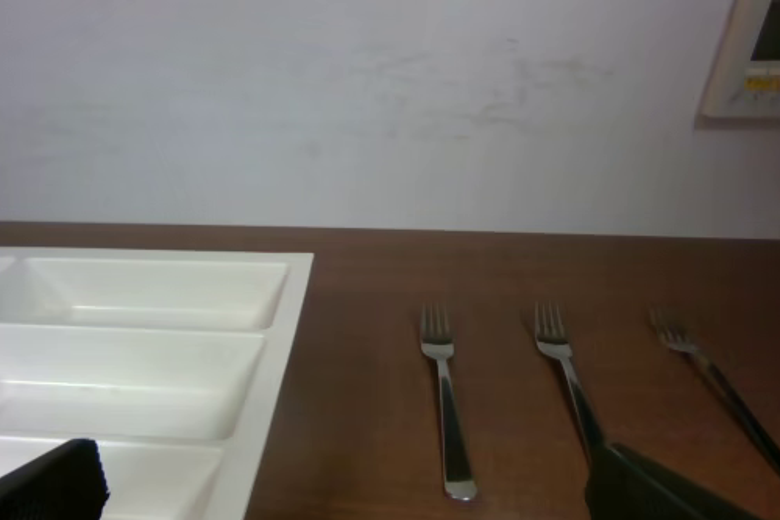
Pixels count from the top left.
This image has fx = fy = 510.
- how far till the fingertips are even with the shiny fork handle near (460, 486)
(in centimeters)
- 14.6 cm
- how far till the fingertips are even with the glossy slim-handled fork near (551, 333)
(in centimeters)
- 30.1 cm
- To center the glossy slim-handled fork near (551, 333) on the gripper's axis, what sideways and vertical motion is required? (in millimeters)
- 177 mm right, 149 mm down
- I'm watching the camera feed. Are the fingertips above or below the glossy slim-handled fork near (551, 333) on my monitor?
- Below
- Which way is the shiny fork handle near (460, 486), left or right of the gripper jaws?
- Right
